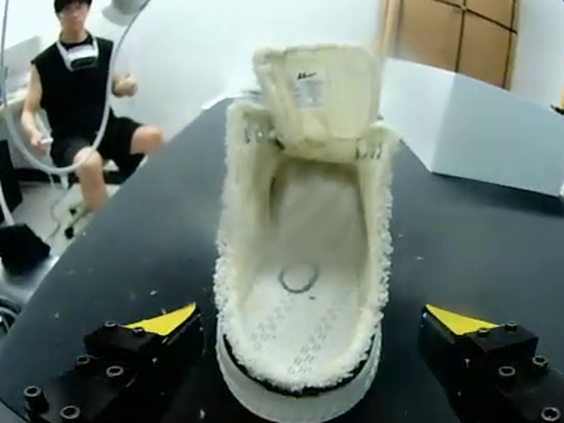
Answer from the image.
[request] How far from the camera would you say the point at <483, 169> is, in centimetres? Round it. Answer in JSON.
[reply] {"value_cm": 35}
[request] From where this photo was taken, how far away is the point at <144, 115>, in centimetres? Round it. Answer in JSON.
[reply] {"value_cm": 158}
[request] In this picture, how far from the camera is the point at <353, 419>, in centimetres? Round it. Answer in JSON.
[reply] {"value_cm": 11}
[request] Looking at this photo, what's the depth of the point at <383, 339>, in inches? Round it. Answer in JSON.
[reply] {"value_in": 6}
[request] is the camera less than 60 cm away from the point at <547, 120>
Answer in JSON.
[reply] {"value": true}
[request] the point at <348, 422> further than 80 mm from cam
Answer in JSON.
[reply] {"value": true}
